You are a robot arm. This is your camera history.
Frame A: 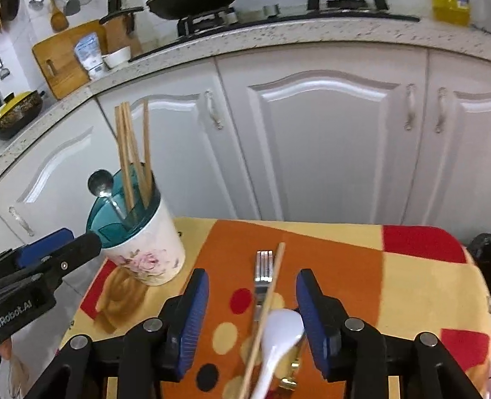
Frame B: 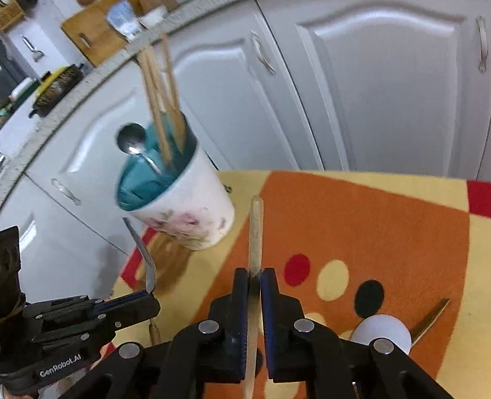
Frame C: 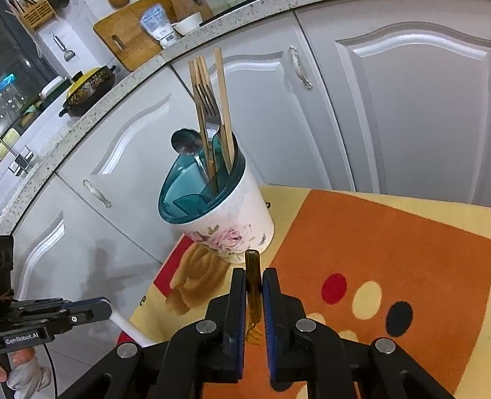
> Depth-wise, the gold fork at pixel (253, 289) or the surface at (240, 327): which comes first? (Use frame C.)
The surface at (240, 327) is closer to the camera.
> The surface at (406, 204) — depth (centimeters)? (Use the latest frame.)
Somewhere near 26.5 cm.
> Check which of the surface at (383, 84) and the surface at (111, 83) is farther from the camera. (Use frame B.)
The surface at (111, 83) lies farther out.
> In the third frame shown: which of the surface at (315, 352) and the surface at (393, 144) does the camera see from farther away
The surface at (393, 144), I'd say.
